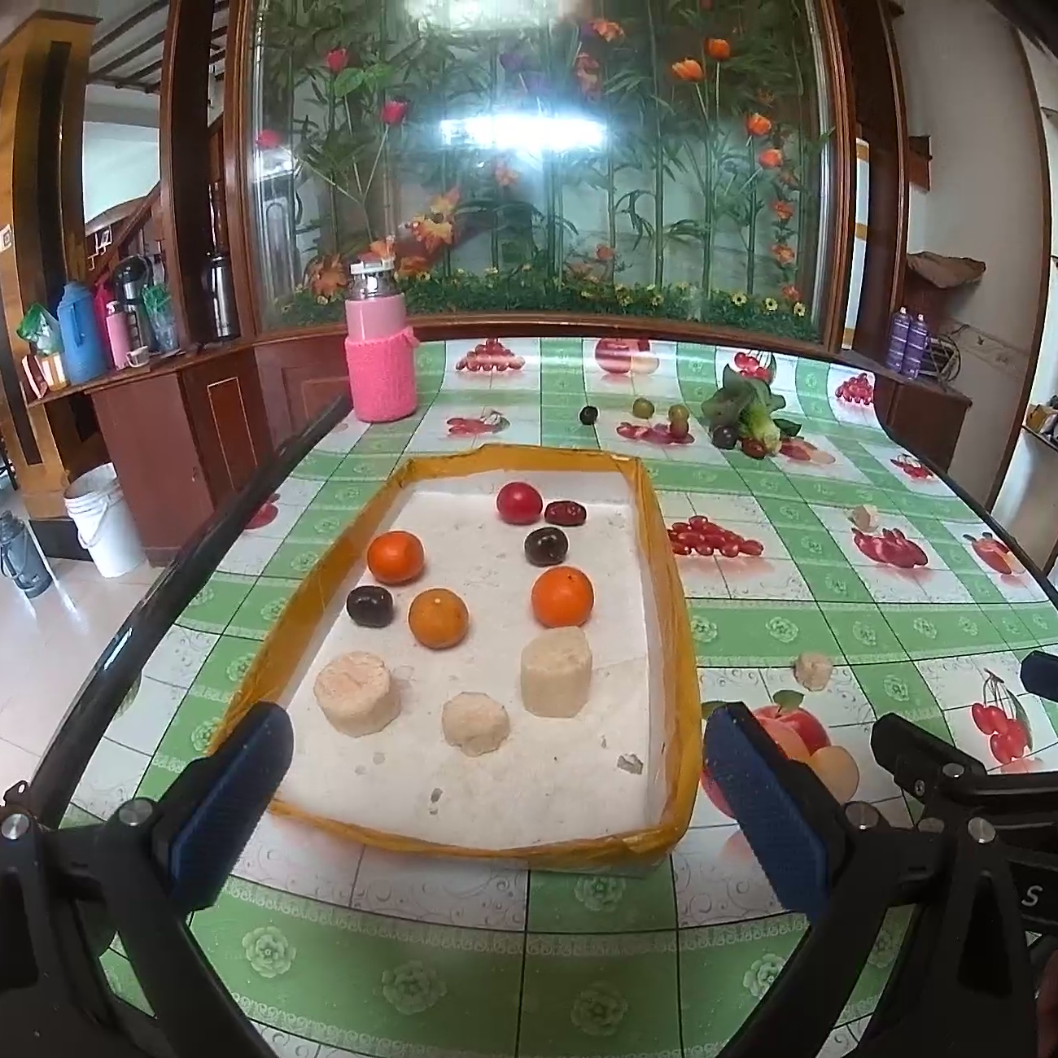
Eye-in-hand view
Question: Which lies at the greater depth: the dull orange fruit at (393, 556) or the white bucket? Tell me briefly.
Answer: The white bucket is farther.

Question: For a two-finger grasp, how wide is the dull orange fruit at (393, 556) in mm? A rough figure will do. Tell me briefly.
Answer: I'd estimate 34 millimetres.

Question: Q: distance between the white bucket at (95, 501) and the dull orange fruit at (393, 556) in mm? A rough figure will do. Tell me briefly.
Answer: Approximately 1739 millimetres.

